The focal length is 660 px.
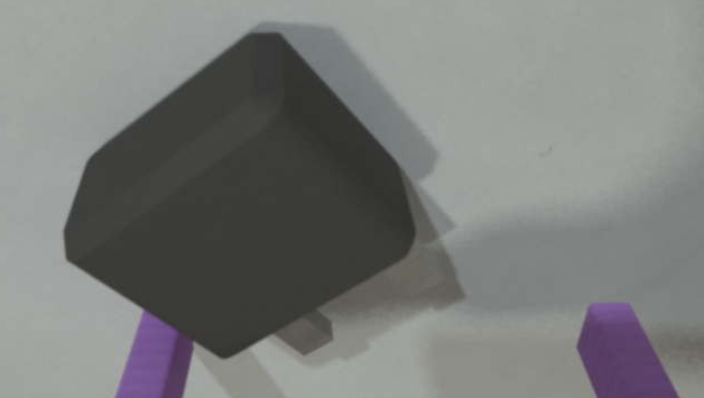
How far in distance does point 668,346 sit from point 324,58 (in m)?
0.105

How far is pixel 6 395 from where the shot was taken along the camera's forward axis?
0.133 meters

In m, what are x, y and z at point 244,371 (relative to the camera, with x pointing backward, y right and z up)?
(-0.136, -0.022, -0.035)

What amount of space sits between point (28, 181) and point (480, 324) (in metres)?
0.087

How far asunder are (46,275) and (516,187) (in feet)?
0.267

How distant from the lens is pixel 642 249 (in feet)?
0.409

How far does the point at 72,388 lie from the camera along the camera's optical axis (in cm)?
13.4

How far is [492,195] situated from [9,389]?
102 millimetres

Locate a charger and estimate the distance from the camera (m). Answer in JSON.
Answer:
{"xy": [246, 205], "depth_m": 0.079}

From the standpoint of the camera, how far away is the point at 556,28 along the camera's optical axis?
9.3 cm

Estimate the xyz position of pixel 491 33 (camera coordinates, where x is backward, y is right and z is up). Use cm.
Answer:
(-9.2, 2.0, 2.3)

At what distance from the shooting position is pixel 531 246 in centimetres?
12.1

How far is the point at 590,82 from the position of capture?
0.325ft

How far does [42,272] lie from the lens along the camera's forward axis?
0.112 metres

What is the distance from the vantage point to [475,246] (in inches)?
4.70
